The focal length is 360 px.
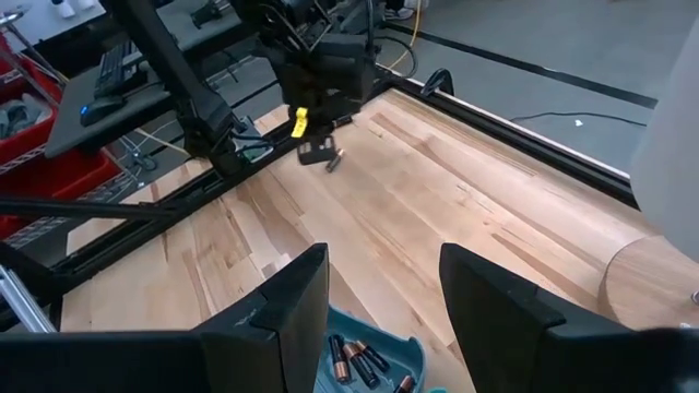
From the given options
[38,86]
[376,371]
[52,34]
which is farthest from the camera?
[52,34]

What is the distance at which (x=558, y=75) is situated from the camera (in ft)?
6.564

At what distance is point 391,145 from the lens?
62.1 cm

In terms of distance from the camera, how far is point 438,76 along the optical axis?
67.0 cm

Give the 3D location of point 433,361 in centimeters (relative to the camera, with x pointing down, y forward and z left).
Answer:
(17.1, 36.4, -7.8)

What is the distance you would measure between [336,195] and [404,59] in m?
2.368

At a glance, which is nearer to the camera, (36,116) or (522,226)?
(522,226)

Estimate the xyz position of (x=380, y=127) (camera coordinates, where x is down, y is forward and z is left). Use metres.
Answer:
(-0.131, 0.669, -0.044)

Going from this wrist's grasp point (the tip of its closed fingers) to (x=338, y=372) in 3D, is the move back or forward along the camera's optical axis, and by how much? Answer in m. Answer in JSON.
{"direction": "forward", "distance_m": 0.265}

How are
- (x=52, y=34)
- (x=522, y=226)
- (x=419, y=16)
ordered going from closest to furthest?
1. (x=522, y=226)
2. (x=52, y=34)
3. (x=419, y=16)

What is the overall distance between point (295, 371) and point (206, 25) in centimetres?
111.9

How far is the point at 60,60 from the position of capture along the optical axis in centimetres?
235.7

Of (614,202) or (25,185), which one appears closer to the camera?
(614,202)

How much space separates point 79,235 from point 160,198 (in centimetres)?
17.8

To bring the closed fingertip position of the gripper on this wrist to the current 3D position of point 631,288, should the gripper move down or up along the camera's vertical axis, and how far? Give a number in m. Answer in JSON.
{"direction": "down", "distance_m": 0.067}

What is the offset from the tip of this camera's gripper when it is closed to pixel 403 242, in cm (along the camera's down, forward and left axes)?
(4.3, 36.7, -5.1)

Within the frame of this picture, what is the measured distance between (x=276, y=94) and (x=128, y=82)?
6.070 ft

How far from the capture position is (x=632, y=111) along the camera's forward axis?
1.662 m

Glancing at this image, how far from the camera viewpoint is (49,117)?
1821 mm

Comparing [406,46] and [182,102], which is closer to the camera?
[182,102]

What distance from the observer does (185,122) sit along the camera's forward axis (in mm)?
570

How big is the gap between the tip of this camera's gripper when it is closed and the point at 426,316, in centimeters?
32.0

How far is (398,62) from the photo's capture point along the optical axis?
2658 millimetres

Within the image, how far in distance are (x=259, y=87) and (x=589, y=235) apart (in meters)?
2.912

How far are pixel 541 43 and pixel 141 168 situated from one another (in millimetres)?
2787

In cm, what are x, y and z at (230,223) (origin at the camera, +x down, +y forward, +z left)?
(4.5, 60.7, 21.7)

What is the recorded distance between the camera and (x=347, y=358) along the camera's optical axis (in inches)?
15.16
